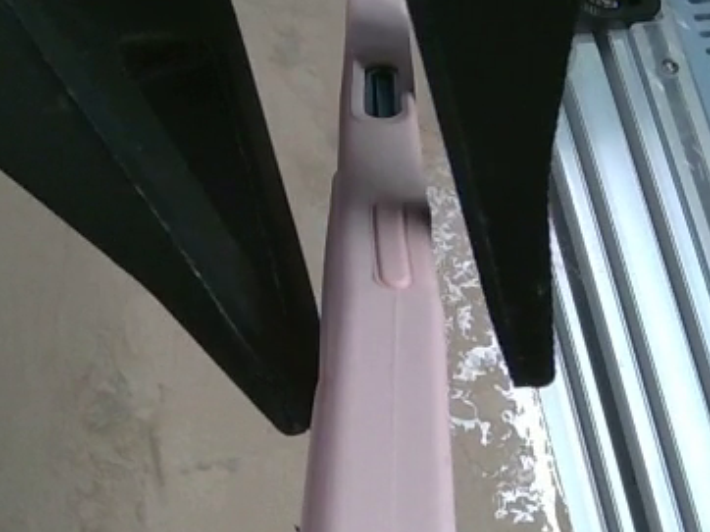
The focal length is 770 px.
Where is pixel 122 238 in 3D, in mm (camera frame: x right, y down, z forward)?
(-28, -3, 92)

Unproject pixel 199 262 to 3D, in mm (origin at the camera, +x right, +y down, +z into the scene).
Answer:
(-19, 0, 95)

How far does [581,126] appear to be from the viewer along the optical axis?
40.9 centimetres

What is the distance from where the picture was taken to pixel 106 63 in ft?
0.290

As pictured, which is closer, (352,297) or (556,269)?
(352,297)

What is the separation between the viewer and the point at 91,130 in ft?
0.274

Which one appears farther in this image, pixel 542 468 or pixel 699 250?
pixel 699 250

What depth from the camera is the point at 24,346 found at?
1.120ft

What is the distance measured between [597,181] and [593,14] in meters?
0.094

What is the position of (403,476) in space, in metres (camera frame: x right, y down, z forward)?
(0.004, 0.020, 0.071)

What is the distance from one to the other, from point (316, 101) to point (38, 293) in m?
0.164

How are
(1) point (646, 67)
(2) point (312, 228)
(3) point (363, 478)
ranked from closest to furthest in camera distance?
(3) point (363, 478) < (2) point (312, 228) < (1) point (646, 67)

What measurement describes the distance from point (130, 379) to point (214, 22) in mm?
246

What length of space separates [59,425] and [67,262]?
2.95 inches

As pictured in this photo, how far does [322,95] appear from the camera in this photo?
15.61 inches

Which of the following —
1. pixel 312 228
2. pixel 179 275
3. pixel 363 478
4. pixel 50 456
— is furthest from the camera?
pixel 312 228

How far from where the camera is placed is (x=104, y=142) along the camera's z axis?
0.084 meters

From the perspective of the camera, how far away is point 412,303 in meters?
0.085

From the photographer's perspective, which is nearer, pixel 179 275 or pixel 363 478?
pixel 363 478

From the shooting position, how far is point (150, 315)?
0.351m

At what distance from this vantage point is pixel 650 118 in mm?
414

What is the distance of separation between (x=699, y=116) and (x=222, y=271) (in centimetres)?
38.4

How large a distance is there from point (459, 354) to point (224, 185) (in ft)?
0.861
